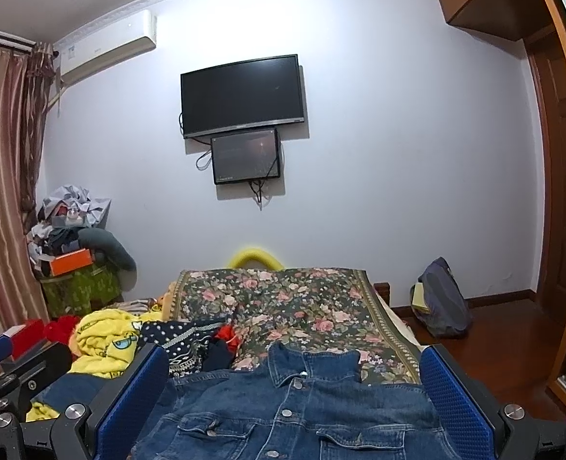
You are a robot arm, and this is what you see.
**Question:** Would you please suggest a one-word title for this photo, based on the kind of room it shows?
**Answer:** Bedroom

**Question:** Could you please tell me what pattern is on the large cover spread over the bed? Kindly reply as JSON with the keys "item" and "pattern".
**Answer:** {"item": "bed cover", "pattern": "floral"}

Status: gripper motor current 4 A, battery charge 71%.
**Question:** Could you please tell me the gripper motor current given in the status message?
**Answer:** The gripper motor current is 4 A.

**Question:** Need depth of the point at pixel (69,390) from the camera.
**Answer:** 0.51 metres

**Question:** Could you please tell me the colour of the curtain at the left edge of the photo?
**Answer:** Brownish pink

